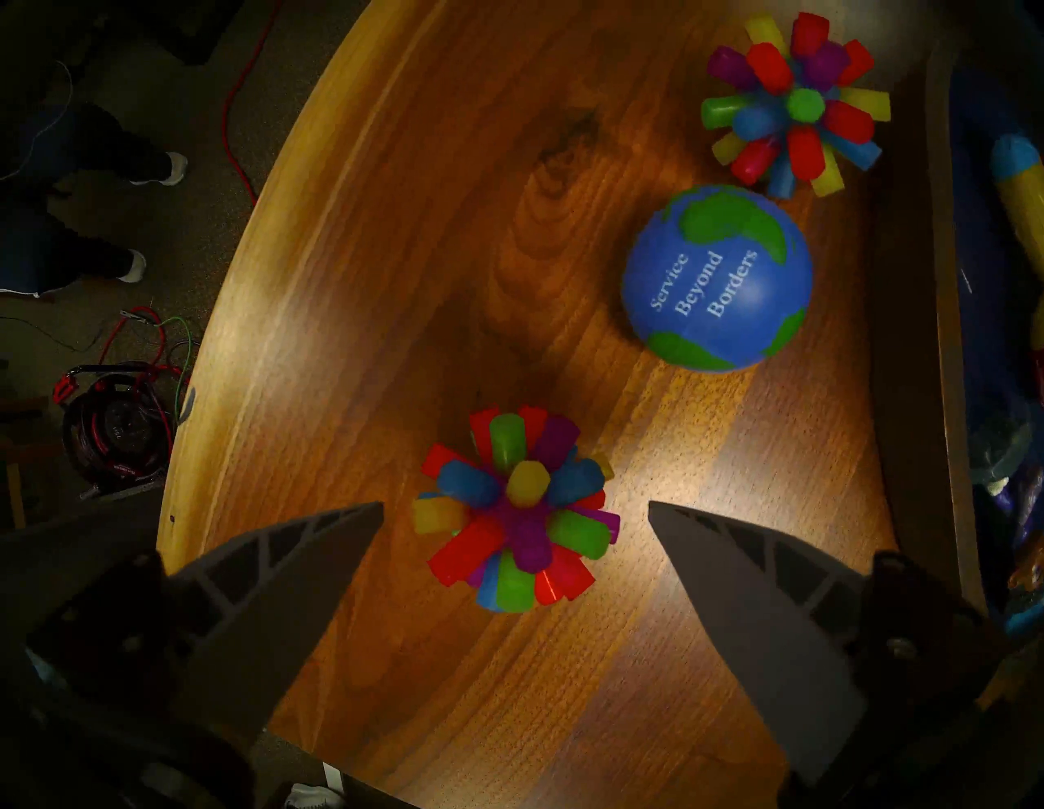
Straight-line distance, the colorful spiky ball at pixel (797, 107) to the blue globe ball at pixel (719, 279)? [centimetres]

6.6 cm

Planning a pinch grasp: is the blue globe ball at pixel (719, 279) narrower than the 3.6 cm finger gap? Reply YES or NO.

NO

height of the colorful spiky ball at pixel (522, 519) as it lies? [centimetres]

7.2 cm

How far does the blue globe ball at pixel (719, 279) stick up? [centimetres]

6.4 cm

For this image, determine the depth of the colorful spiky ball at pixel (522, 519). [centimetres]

11.7 cm

